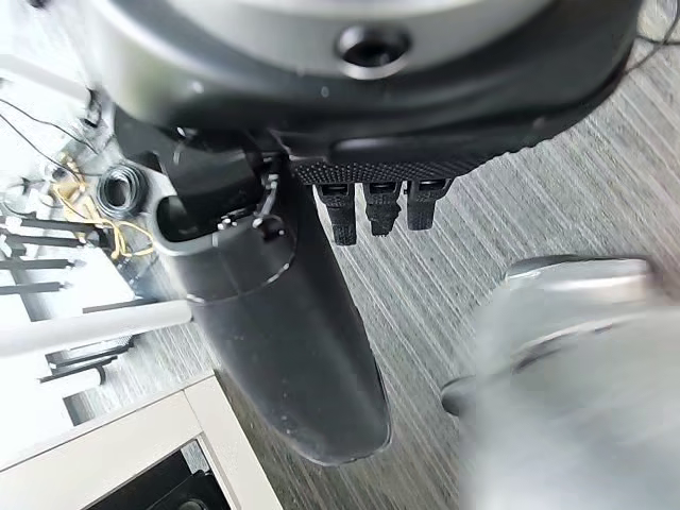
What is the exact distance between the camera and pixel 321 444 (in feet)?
0.306

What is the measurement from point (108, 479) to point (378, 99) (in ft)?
2.223

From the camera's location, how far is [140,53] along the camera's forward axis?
0.042 metres

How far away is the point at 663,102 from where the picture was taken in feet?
1.633

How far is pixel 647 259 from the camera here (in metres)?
0.507

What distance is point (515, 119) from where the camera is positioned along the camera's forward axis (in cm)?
5.0

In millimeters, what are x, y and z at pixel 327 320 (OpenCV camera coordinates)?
(-2, 13, 74)

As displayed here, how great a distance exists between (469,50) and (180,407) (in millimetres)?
783

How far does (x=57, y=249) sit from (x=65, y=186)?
19.5 centimetres

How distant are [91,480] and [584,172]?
924 mm

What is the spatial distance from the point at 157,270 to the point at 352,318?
0.936 m

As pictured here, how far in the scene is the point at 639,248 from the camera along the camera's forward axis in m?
0.511

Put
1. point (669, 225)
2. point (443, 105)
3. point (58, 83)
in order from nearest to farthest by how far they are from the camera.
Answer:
point (443, 105) < point (669, 225) < point (58, 83)

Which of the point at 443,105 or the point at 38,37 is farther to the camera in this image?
the point at 38,37

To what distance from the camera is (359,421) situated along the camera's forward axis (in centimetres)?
9.1

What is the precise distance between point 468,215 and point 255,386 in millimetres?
600

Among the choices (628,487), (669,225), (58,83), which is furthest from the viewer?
(58,83)

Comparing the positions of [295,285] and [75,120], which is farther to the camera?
[75,120]

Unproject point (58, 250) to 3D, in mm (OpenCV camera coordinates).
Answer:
(-842, -47, 960)

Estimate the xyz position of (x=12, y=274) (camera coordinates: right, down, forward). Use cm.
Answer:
(-101.7, 2.8, 98.5)

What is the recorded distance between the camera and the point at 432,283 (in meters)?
0.627

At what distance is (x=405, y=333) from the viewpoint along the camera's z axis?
647 millimetres
